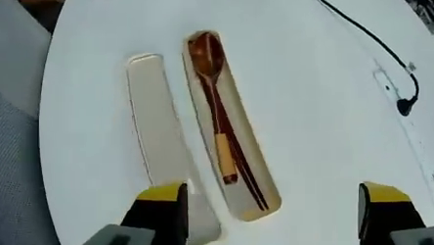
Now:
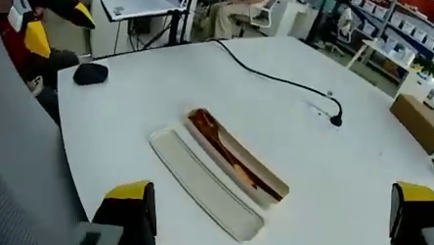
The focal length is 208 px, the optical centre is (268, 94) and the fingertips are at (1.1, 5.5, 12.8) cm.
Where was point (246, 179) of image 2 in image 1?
[227, 162]
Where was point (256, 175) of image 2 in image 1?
[246, 160]
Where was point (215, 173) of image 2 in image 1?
[188, 137]
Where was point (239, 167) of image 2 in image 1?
[226, 138]
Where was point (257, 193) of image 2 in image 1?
[232, 190]
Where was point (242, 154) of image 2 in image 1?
[240, 119]
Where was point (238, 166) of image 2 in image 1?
[226, 137]
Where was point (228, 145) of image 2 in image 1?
[227, 99]
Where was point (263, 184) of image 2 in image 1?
[249, 176]
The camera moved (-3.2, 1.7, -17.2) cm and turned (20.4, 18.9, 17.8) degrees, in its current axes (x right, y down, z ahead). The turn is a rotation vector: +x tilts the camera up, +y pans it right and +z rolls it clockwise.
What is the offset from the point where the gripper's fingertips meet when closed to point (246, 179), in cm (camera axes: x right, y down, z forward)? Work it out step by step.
Match in image 1: (227, 162)
Lens distortion: small
Without the rotation = (227, 162) rotated by (-20.4, -18.9, -17.8) degrees = (175, 303)
Disparity in y = 303 - 179 = 124 px
Pixels from centre = 303 - 94 = 209 px
Depth = (focal length * move down - pixels from centre * move ahead) / disparity = (208 * 1.7 - 209 * (-17.2)) / 124 = (353.6 - (-3594.8)) / 124 = 3948.4 / 124 = 31.8 cm
Right of the camera: about -3.6 cm
Down from the camera: about 14.0 cm
From the fingertips = (right, down, depth) - fingertips = (-3.6, 14.0, 31.8) - (1.1, 5.5, 12.8) = (-4.7, 8.5, 19.0) cm
Between the fingers? no
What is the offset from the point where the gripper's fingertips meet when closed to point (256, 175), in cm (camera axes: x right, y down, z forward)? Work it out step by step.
Match in image 1: (246, 160)
Lens distortion: small
Without the rotation = (246, 160) rotated by (-20.4, -18.9, -17.8) degrees = (201, 285)
Disparity in y = 285 - 175 = 110 px
Pixels from centre = 285 - 94 = 191 px
Depth = (focal length * move down - pixels from centre * move ahead) / disparity = (208 * 1.7 - 191 * (-17.2)) / 110 = (353.6 - (-3285.2)) / 110 = 3638.8 / 110 = 33.1 cm
Right of the camera: about -2.1 cm
Down from the camera: about 13.8 cm
From the fingertips = (right, down, depth) - fingertips = (-2.1, 13.8, 33.1) - (1.1, 5.5, 12.8) = (-3.2, 8.3, 20.3) cm
Between the fingers? no
